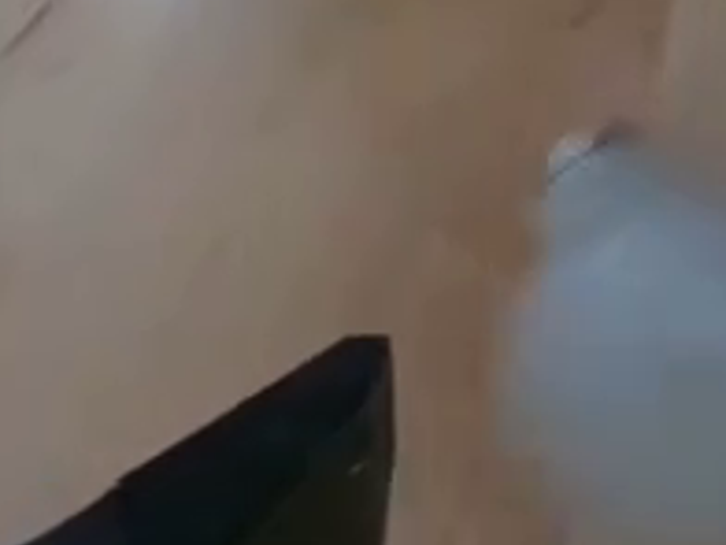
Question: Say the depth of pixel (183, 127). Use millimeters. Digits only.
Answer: 311

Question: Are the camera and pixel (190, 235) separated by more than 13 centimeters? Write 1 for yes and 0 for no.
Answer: 1

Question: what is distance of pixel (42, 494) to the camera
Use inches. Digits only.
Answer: 9.3

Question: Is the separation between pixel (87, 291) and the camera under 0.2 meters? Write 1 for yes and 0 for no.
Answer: 0

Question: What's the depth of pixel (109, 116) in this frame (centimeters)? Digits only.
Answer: 31.8

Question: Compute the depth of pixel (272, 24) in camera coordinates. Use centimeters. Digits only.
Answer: 34.0

